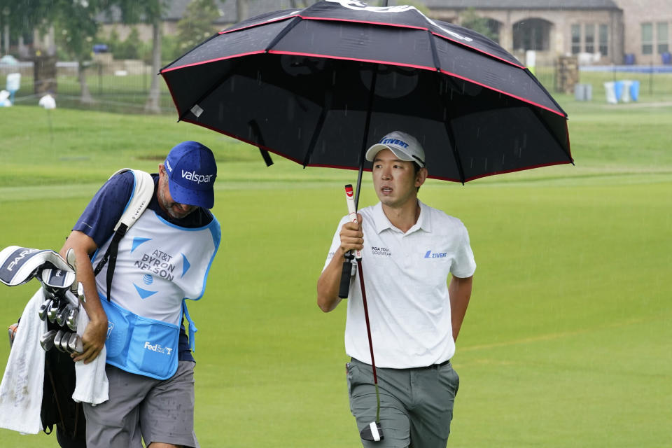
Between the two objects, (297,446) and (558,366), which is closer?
(297,446)

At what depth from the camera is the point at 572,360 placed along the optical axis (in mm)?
19453

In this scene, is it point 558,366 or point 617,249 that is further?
point 617,249

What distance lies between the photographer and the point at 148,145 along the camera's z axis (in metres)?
67.8

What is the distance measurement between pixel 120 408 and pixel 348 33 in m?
1.72

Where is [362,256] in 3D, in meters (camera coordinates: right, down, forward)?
(0.11, 0.13, 8.64)

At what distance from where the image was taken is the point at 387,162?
880 cm

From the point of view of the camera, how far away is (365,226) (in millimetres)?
8789

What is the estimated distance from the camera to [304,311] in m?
24.6

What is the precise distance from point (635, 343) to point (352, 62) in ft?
37.4

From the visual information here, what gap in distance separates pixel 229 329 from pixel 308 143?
12274 mm

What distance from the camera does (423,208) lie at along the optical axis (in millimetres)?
9016

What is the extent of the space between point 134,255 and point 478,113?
221 centimetres

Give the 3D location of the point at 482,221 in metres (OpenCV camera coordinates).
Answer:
(2.43, -0.04, 36.66)

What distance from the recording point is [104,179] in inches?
1908

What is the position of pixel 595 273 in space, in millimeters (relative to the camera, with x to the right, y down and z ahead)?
(3461, 659, 29578)

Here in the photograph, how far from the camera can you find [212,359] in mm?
19750

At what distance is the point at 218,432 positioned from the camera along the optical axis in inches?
527

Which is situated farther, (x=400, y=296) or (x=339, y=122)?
(x=339, y=122)

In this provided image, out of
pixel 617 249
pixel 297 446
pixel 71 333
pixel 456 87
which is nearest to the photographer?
pixel 71 333

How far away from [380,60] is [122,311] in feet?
4.97

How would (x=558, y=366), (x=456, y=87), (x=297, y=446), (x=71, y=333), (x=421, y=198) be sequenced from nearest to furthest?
1. (x=71, y=333)
2. (x=456, y=87)
3. (x=297, y=446)
4. (x=558, y=366)
5. (x=421, y=198)

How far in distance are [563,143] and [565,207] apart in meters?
30.6
